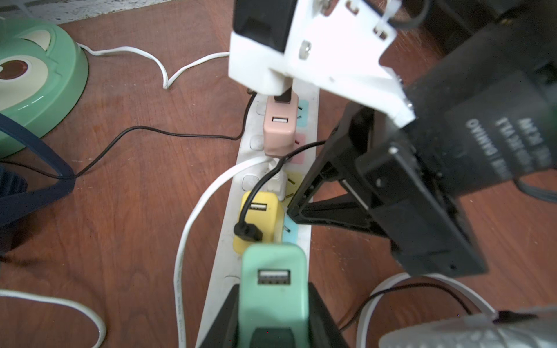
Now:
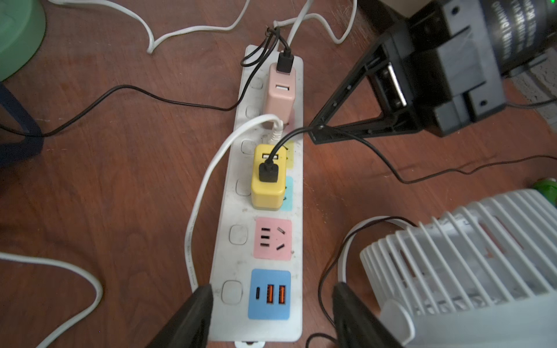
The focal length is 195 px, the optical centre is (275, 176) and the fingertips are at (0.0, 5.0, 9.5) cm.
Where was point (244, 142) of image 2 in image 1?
[245, 177]
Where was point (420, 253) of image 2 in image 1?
out of view
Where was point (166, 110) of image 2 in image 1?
[177, 143]
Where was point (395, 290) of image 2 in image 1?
out of view
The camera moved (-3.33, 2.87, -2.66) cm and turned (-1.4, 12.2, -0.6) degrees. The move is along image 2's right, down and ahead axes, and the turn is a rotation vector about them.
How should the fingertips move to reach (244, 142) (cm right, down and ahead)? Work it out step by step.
Same point in image 1: (245, 177)
Lens distortion: small
Without the rotation = (245, 177) rotated by (1.4, -12.2, 0.6) degrees = (200, 172)
Shift in x = 200 - 244 = -44 px
Pixels from centre = 200 - 275 = -75 px
Depth = (focal length * move right - pixels from centre * move ahead) / shift = (195 * (-3.33) - (-75) * (-2.66)) / (-44) = (-649.35 - 199.5) / (-44) = -848.85 / (-44) = 19.3 cm
Right of the camera ≈ -3.1 cm
Down from the camera ≈ -3.2 cm
Offset = (right, down, depth) - fingertips = (-3.1, -3.2, 19.3) - (0.0, 5.0, 9.5) = (-3.1, -8.2, 9.8) cm
If I closed now, would that point be between the fingertips? no
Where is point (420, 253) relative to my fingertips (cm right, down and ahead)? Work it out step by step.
Same point in image 1: out of view, so can't triangulate
Depth ≈ 12.7 cm
Right of the camera ≈ 9.5 cm
Down from the camera ≈ 4.7 cm
Offset = (right, down, depth) - fingertips = (9.5, 4.7, 12.7) - (0.0, 5.0, 9.5) = (9.5, -0.3, 3.2) cm
If I closed now, would that point be between the fingertips? no
